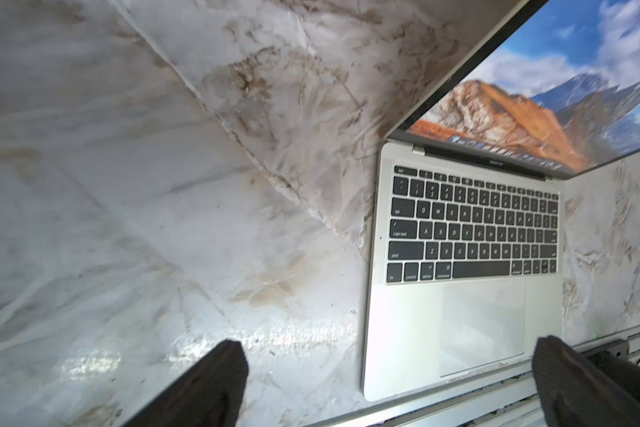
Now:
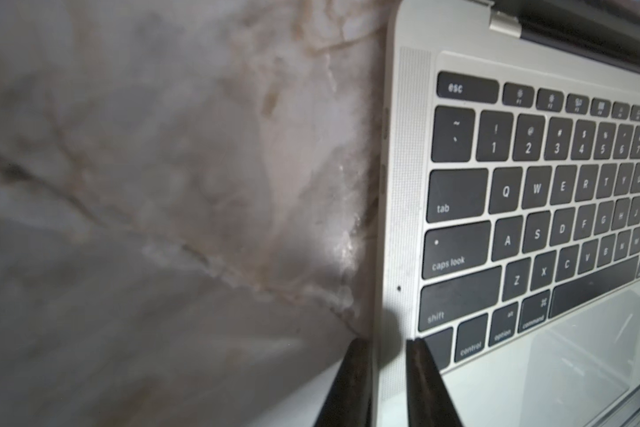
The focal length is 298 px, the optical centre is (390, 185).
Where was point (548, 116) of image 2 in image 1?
[440, 183]
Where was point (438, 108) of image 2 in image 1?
[394, 177]
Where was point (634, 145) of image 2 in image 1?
[492, 200]
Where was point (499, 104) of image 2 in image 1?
[418, 177]
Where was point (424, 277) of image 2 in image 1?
[390, 237]
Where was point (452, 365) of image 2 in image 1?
[402, 281]
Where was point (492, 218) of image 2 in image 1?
[418, 220]
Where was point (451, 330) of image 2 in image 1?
[401, 264]
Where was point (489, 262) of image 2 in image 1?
[418, 239]
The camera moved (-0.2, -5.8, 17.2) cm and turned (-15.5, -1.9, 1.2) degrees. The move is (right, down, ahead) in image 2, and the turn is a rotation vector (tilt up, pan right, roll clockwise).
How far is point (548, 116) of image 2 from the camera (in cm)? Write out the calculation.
Match in image 1: (440, 183)
Lens distortion: small
With the camera's turn undone = (440, 183) rotated by (15.5, 1.9, -1.2) degrees = (452, 99)
Parallax in x = 452 − 548 = -96 px
Pixels from centre = 452 − 390 = 62 px
Depth = (focal length × move right − pixels from centre × move ahead) / parallax = (298 × (-0.2) − 62 × 17.2) / (-96) = (-59.6 − 1066.4) / (-96) = -1126 / (-96) = 11.7 cm
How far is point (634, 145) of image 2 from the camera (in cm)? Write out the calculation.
Match in image 1: (492, 200)
Lens distortion: small
With the camera's turn undone = (492, 200) rotated by (15.5, 1.9, -1.2) degrees = (505, 116)
Parallax in x = 505 − 634 = -129 px
Pixels from centre = 505 − 390 = 115 px
Depth = (focal length × move right − pixels from centre × move ahead) / parallax = (298 × (-0.2) − 115 × 17.2) / (-129) = (-59.6 − 1978) / (-129) = -2037.6 / (-129) = 15.8 cm
